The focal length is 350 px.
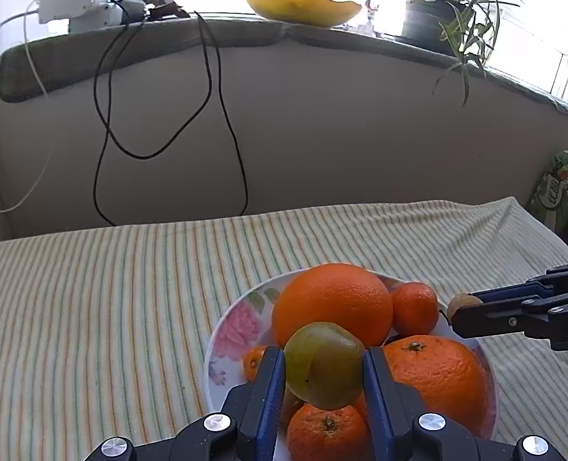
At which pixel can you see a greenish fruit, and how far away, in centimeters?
[325,373], 10.7 centimeters

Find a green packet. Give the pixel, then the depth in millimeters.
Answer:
[558,190], 657 millimeters

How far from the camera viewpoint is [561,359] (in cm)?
21.5

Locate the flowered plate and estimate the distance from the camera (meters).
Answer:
[232, 339], 0.196 meters

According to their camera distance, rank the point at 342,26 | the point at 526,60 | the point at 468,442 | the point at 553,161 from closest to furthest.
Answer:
the point at 468,442
the point at 342,26
the point at 553,161
the point at 526,60

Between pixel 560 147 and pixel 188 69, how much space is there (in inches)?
34.19

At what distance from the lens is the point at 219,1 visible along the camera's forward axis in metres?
0.99

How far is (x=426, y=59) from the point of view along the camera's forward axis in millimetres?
486

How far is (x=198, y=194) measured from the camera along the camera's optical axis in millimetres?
529

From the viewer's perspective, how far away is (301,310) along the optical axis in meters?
0.18

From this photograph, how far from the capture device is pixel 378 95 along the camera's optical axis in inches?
20.04

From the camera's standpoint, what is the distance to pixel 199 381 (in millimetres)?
199

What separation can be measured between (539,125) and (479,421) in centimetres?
76.5

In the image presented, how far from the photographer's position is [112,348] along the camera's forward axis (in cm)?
20.8

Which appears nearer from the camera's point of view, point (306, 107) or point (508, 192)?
point (306, 107)

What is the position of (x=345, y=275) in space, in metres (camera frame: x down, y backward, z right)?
(0.026, -0.193, 0.035)

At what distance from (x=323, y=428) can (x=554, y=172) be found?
881 millimetres

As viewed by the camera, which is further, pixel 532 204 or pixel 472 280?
pixel 532 204

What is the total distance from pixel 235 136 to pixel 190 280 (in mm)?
287

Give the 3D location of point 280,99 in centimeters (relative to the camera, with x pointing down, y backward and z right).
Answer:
(-19.1, -48.0, -0.9)
